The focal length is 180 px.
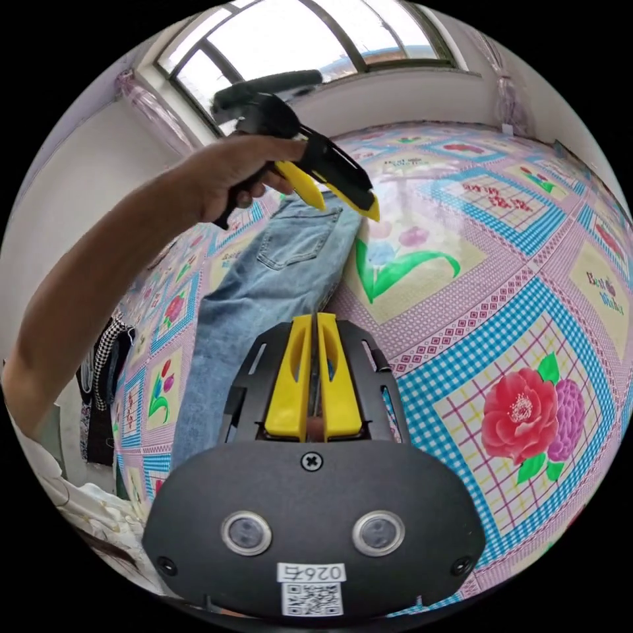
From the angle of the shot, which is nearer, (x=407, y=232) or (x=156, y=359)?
(x=407, y=232)

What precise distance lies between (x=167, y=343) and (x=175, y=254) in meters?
0.831

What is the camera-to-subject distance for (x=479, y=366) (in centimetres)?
11.4

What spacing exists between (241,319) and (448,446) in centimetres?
27.1

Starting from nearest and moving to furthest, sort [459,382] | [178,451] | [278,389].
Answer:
[278,389] → [459,382] → [178,451]

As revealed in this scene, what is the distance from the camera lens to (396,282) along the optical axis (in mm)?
187

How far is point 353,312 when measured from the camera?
19.1 centimetres

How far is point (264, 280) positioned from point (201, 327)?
0.132m

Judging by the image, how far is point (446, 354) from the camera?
133 millimetres

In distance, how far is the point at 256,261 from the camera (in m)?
0.287

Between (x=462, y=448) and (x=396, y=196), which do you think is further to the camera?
(x=396, y=196)

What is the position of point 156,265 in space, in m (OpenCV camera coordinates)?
(-1.343, -0.457, 1.150)

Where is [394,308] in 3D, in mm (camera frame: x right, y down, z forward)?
(77, -11, 174)

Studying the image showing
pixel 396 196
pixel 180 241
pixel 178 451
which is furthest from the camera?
pixel 180 241

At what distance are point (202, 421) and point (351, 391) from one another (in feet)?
0.738

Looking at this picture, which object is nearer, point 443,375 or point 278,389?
point 278,389

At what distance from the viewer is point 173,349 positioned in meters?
0.332

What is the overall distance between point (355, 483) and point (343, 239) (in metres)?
0.246

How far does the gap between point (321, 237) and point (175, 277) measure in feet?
2.191

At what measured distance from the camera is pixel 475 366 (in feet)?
0.382

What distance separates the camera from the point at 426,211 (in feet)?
0.716

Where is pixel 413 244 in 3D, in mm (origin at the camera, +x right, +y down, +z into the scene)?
(119, -94, 201)

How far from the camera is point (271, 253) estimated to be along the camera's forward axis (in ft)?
0.928
